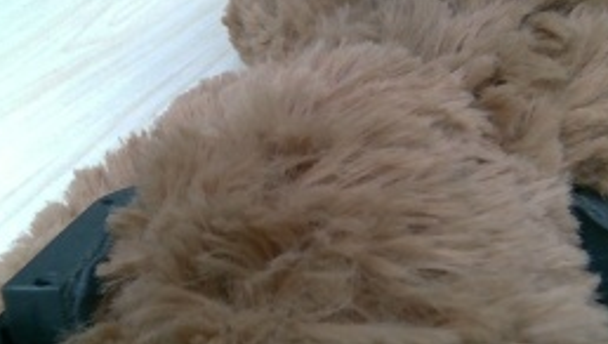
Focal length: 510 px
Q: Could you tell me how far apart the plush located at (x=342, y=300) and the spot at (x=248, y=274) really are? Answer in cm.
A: about 1.2 centimetres
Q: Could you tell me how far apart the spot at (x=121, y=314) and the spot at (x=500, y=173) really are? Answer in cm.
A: about 5.7 centimetres
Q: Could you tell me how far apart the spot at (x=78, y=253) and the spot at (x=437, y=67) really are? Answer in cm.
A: about 6.4 centimetres
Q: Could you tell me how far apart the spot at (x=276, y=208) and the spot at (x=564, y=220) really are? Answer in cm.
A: about 4.5 centimetres
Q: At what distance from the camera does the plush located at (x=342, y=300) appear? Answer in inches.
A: about 2.5 inches
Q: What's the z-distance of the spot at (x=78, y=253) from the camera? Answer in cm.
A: about 7.5 centimetres
